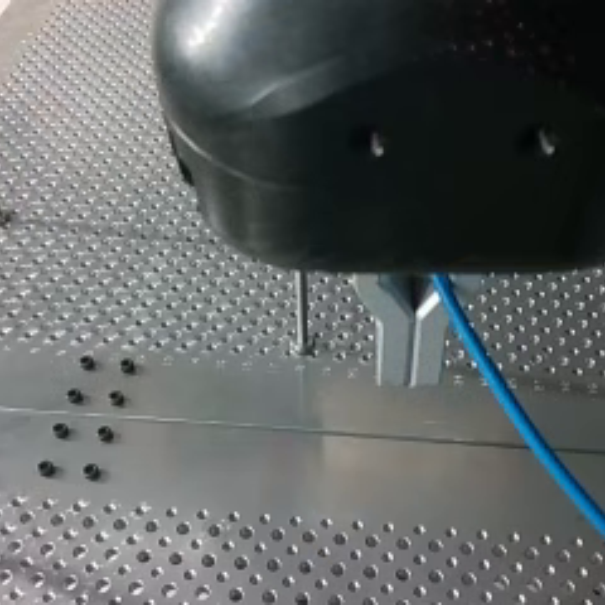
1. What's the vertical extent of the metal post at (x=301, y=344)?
around 2.0 inches
